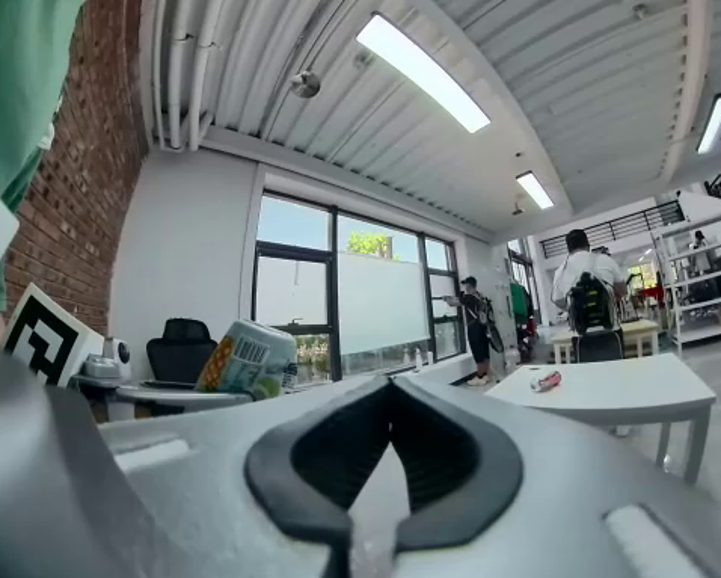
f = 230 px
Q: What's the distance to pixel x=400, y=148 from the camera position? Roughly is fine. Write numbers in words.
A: two hundred thirteen centimetres
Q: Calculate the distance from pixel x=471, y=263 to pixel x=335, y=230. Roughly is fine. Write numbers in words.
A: two hundred seventy-four centimetres
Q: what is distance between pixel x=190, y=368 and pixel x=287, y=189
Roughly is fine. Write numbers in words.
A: one hundred ninety-five centimetres
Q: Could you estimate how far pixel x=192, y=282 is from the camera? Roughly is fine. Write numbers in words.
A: one hundred sixty-five centimetres
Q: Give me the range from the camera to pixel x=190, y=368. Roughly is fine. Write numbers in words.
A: one hundred thirty-nine centimetres
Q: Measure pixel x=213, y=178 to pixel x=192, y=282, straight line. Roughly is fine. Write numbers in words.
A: ninety-five centimetres
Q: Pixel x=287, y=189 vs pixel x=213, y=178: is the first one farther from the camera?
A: yes
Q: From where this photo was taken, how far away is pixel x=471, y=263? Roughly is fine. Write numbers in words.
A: four hundred one centimetres
